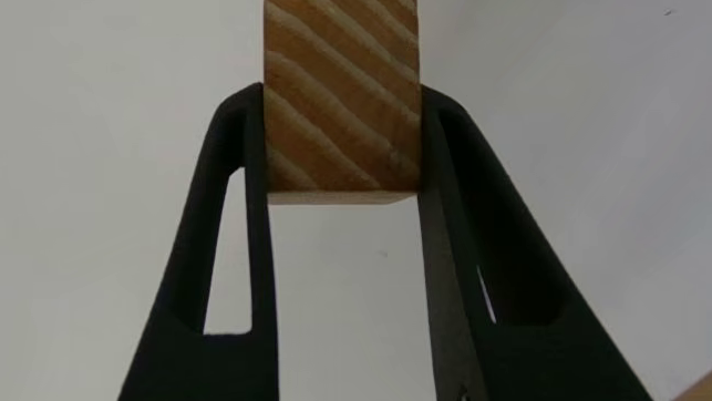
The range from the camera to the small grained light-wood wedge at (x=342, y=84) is 11.1 centimeters.
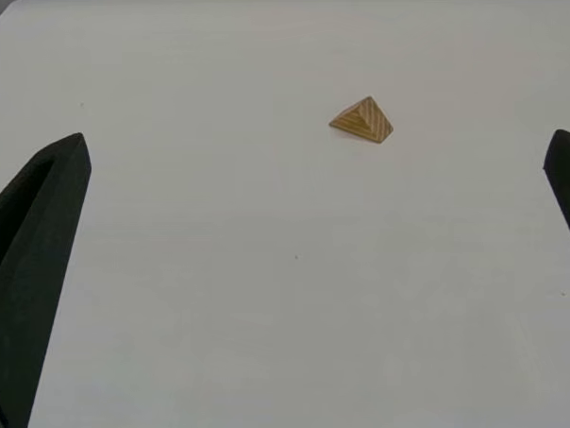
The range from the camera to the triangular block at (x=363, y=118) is 48.6 centimeters.
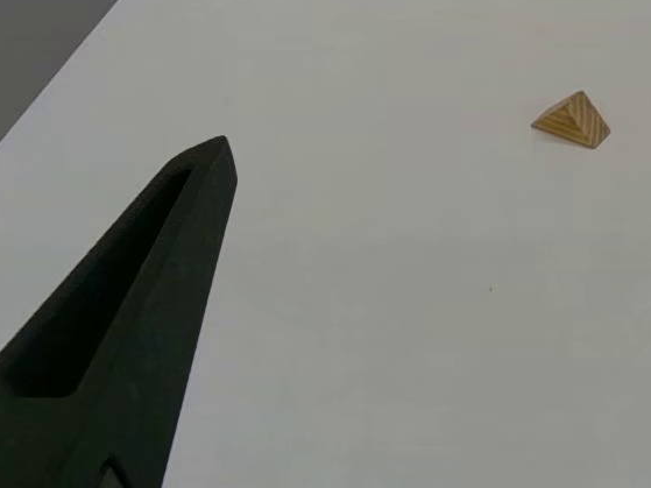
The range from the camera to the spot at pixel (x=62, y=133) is 53.5 centimeters.
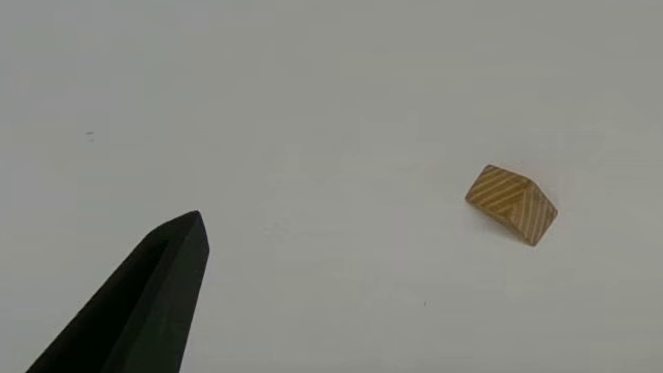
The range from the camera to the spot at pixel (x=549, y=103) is 37.6 centimeters.
